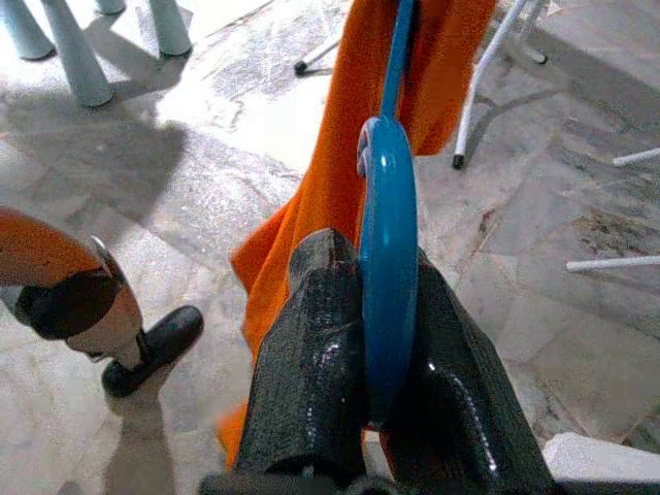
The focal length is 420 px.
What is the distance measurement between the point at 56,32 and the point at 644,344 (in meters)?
1.38

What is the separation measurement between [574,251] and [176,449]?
0.91m

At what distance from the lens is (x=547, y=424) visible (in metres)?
0.78

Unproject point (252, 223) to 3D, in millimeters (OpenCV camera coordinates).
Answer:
(-164, -41, 888)

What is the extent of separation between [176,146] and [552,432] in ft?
3.17

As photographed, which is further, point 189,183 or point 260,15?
point 260,15

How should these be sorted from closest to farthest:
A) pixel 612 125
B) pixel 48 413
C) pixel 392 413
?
pixel 392 413
pixel 48 413
pixel 612 125

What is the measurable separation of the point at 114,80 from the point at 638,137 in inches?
55.03

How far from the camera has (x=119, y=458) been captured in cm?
66.6

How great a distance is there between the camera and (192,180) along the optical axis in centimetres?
91.5

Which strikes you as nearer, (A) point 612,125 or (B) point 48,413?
(B) point 48,413

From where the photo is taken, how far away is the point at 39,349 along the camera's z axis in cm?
72.1

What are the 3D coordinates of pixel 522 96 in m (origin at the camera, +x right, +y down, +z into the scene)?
(0.545, -0.414, 1.185)

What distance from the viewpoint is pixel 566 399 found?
80.6cm

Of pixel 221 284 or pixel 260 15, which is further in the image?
pixel 260 15

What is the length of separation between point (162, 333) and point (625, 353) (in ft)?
3.00

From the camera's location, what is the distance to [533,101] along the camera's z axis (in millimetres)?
1182

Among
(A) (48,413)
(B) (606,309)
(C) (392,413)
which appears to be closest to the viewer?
(C) (392,413)

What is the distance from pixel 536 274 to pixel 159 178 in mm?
850

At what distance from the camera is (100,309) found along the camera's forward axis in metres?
0.42

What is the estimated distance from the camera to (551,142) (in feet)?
3.65

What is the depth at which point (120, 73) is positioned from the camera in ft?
3.37

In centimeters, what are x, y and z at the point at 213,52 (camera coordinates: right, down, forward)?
(-30.5, -50.1, 110.1)
